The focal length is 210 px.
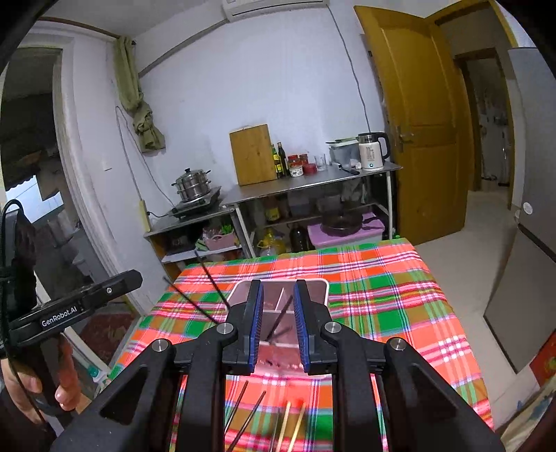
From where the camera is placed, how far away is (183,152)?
160.2 centimetres

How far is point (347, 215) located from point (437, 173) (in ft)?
2.755

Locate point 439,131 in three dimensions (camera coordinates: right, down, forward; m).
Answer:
(1.238, -0.769, 1.127)

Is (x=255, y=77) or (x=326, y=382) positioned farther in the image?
(x=255, y=77)

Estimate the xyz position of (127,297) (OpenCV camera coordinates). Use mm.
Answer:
(-1110, 477, 1258)

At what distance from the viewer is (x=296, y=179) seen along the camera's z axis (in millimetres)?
1440

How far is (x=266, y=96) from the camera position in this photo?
142.0 cm

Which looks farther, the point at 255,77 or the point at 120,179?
the point at 255,77

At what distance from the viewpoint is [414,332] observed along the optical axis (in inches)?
11.43

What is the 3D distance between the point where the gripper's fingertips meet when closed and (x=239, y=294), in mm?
226

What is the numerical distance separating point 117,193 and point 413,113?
83.28 inches

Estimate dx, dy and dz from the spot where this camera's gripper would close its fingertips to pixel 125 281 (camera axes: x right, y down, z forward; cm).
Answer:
(-14.3, 0.9, 3.2)

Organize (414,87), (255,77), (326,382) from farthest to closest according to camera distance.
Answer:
(255,77) > (414,87) > (326,382)

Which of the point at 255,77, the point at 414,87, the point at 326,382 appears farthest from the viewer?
the point at 255,77

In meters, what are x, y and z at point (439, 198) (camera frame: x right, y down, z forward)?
(1.333, -0.284, 1.359)

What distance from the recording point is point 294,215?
168.4cm

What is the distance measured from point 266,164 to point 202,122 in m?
0.647

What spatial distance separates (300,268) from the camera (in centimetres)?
57.2

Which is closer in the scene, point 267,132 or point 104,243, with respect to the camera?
point 104,243

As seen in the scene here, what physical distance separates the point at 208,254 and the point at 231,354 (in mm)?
1474

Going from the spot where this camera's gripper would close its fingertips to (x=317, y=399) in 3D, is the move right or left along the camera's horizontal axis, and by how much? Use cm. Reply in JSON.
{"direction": "right", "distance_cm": 6.1}

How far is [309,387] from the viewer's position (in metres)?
0.273

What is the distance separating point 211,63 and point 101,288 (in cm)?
187.3

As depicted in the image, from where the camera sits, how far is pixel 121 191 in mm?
1174

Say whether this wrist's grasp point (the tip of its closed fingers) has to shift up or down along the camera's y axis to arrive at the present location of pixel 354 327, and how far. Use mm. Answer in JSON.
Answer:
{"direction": "down", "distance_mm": 138}

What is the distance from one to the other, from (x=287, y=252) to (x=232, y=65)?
1.682 m

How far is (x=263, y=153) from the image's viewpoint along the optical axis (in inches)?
61.08
